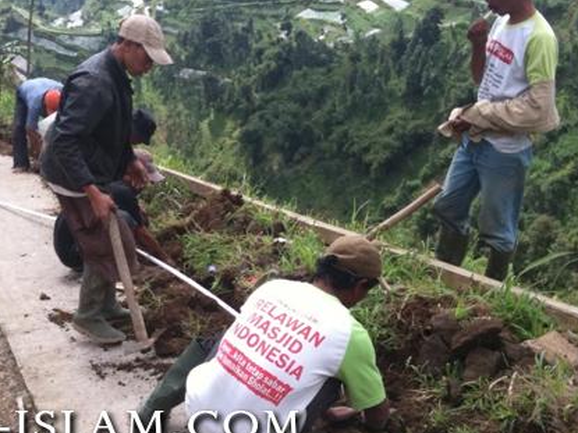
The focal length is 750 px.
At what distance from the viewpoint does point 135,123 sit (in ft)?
17.1

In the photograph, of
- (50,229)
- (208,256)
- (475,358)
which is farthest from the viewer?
(50,229)

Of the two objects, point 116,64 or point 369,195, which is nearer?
point 116,64

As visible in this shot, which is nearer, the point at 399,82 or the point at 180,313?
the point at 180,313

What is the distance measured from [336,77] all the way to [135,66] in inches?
2614

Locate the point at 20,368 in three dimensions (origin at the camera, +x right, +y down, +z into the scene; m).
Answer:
(-1.42, 0.80, 3.91)

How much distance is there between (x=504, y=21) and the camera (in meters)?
4.07

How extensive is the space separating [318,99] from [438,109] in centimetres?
1162

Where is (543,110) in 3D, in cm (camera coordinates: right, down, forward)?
(128, -53, 386)

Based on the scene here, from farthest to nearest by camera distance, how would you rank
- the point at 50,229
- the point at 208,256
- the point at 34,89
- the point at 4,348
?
the point at 34,89 > the point at 50,229 > the point at 208,256 > the point at 4,348

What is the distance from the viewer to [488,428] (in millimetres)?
3113

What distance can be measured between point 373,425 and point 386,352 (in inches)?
29.4

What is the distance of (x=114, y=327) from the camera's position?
434 centimetres

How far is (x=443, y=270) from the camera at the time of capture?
4.34 meters

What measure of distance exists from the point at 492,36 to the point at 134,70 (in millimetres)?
1919

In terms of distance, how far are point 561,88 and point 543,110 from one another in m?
57.6

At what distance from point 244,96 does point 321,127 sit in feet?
31.2

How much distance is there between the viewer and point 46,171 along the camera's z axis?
151 inches

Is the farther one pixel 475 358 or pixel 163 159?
pixel 163 159

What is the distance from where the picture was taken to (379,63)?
220 feet

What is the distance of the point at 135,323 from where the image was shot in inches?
162

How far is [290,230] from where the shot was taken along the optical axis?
17.2 feet

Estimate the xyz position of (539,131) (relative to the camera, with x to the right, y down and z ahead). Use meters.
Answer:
(1.29, -0.44, 3.94)
